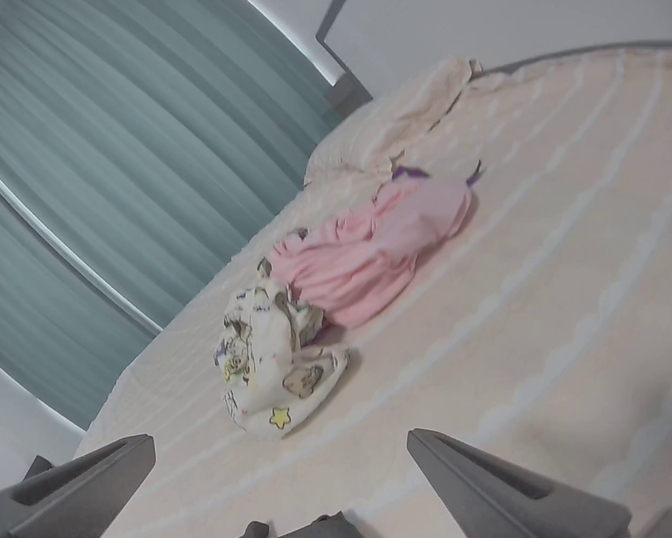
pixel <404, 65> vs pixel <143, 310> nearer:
pixel <404, 65>
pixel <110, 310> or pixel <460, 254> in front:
pixel <460, 254>
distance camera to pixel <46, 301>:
4.1 ft
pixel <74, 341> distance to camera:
4.6 ft
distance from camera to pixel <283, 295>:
1.1 ft
